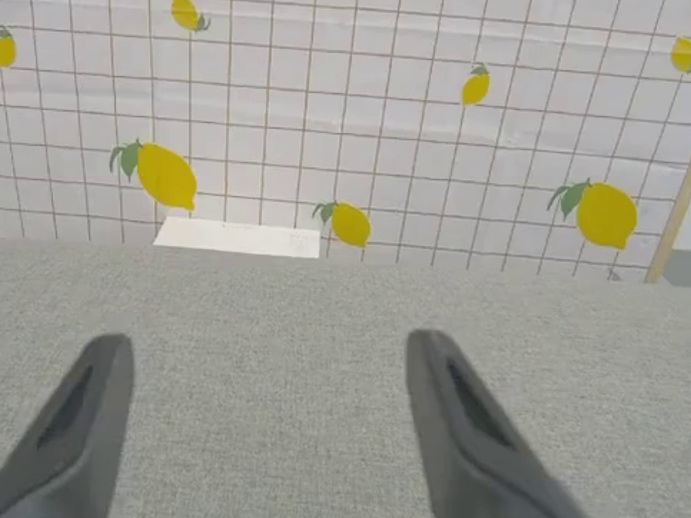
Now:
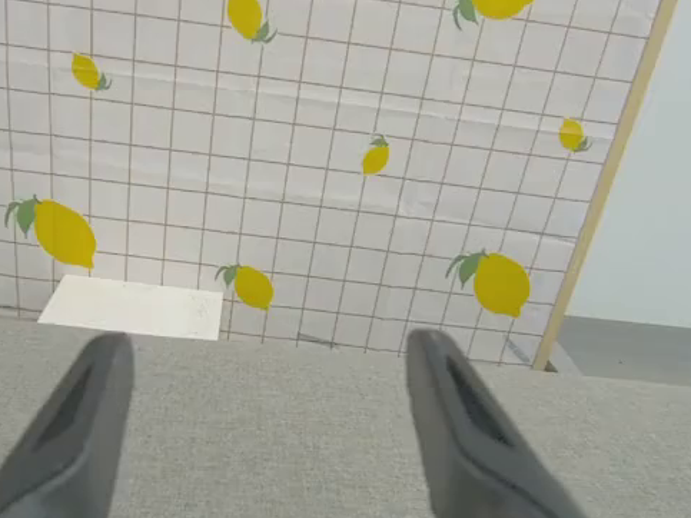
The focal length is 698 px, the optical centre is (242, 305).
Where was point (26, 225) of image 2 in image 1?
[130, 169]
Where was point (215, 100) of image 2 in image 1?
[313, 36]
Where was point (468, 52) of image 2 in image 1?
out of view
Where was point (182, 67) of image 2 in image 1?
[280, 3]
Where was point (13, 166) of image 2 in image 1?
[117, 111]
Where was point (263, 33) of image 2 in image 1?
out of view
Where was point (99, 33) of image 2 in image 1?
out of view
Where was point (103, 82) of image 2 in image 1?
[202, 22]
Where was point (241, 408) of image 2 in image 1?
[372, 313]
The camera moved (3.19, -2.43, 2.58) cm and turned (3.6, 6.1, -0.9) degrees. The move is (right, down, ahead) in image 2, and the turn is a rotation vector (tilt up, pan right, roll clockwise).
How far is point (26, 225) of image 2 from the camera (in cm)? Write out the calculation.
Match in image 1: (130, 169)
Lens distortion: small
With the camera's turn undone = (130, 169) rotated by (-3.6, -6.1, 0.9) degrees = (56, 209)
Shift in x = 56 − 26 = 30 px
Pixels from centre = 56 − 242 = -186 px
Depth = (focal length × move right − pixels from centre × move ahead) ÷ shift = (698 × 3.19 − (-186) × 2.58) ÷ 30 = (2226.62 − (-479.88)) ÷ 30 = 2706.5 ÷ 30 = 90.2 cm
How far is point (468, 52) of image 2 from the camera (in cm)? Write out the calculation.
Match in image 1: out of view, so can't triangulate
Depth by eye ≈ 80.0 cm
